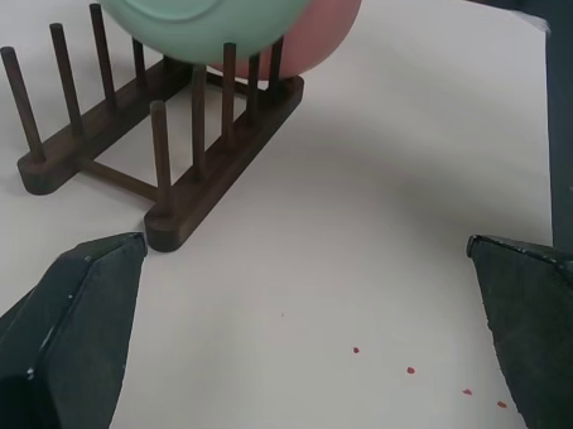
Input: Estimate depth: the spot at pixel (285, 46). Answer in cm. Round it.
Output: Around 35 centimeters.
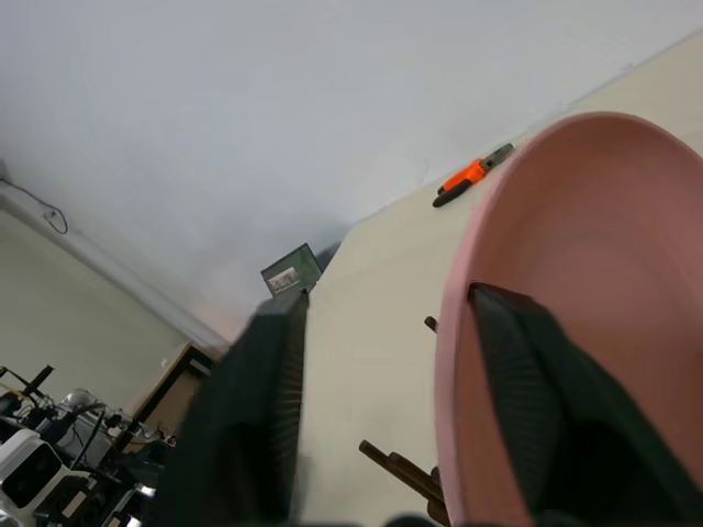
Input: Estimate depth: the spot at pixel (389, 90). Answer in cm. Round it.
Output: Around 70 centimeters.
